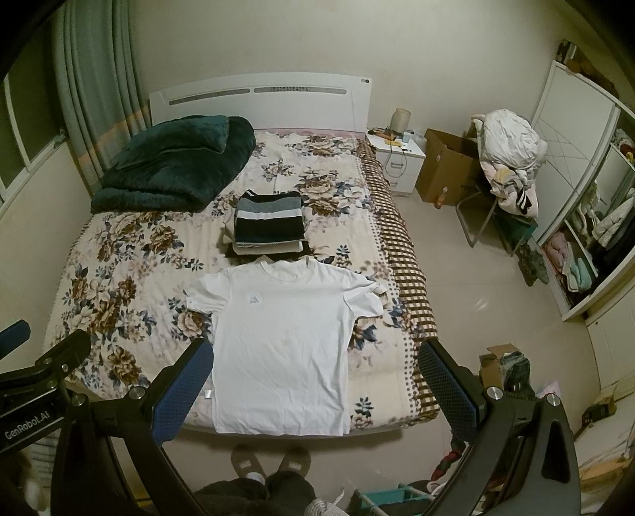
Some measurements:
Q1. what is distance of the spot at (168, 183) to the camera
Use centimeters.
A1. 94.6 cm from the camera.

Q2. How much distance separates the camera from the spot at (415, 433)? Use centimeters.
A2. That's 91.9 cm.

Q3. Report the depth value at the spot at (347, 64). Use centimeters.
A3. I'd estimate 130.2 cm.

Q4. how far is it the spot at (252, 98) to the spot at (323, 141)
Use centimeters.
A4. 66.9 cm

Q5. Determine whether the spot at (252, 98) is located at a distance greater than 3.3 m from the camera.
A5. No

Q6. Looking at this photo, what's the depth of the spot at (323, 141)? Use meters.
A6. Close to 1.526 m.

